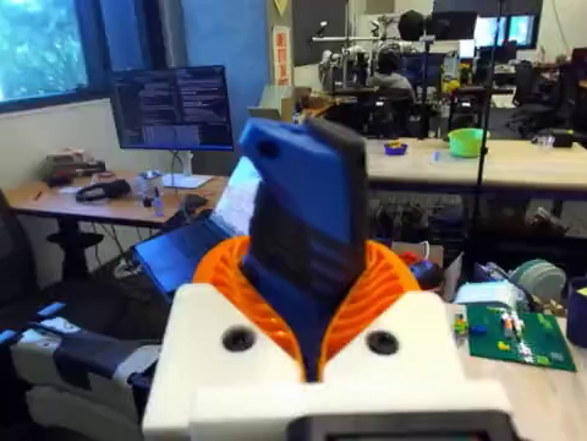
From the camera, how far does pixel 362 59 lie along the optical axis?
4481 millimetres

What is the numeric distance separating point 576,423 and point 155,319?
2094 millimetres

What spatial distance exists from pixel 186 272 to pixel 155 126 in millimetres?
1168

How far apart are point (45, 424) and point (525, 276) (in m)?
1.001

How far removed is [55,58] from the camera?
8.538 feet

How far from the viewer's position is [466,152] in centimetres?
238.4

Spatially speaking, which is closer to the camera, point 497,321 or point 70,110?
point 497,321

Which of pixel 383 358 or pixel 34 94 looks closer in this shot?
pixel 383 358

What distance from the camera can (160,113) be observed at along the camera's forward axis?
2005 millimetres

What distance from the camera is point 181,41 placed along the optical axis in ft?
9.344

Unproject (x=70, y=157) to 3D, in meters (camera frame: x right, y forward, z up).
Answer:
(-1.155, 2.318, 0.327)

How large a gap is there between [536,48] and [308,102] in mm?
3615

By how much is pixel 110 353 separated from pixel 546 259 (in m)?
2.168

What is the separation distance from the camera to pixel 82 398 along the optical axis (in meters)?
0.492

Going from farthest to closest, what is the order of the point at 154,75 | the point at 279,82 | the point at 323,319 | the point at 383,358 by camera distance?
the point at 279,82, the point at 154,75, the point at 323,319, the point at 383,358

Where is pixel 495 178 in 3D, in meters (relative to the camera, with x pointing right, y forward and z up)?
(0.929, 2.043, 0.194)

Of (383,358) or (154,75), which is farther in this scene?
(154,75)

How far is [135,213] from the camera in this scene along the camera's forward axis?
1751mm

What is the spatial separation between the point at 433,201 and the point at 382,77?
5.512 feet

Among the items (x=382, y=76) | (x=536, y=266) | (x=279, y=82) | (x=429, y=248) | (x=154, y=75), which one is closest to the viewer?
(x=536, y=266)

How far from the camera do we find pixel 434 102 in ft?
14.475

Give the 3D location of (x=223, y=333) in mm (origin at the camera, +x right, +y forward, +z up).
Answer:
(-18, 118, -30)

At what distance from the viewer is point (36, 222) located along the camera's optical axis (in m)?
2.224
